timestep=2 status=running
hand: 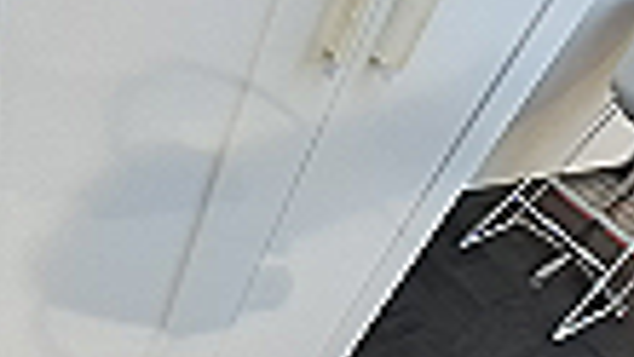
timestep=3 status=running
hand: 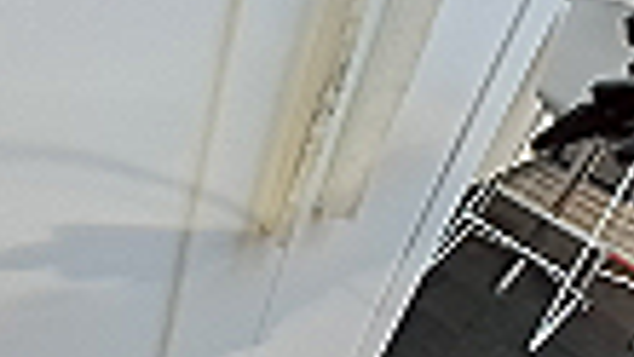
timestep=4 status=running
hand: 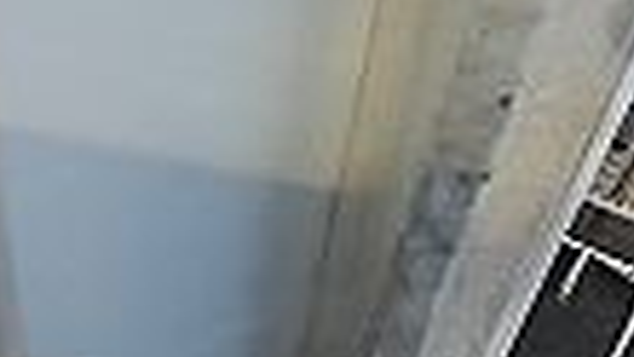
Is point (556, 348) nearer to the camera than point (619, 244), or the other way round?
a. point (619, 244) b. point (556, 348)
b
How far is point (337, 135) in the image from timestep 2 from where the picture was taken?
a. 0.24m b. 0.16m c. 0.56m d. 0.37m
c
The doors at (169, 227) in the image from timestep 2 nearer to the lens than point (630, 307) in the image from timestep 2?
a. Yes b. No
a
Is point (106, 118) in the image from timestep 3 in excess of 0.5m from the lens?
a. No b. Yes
a
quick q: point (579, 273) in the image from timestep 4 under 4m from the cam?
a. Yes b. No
a
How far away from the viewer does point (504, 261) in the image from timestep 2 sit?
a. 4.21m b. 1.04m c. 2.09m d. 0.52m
c
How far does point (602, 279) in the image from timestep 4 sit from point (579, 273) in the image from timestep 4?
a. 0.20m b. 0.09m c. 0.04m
b
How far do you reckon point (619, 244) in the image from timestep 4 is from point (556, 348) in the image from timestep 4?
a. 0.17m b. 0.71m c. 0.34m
b
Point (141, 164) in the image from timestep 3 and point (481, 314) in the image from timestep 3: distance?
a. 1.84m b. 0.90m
a
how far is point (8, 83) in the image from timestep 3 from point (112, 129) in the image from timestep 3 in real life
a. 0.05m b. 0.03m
a
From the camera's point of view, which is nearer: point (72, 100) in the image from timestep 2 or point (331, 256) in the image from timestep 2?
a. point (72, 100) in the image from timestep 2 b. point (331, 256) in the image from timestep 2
a
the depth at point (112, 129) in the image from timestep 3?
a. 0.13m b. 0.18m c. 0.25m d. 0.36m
c
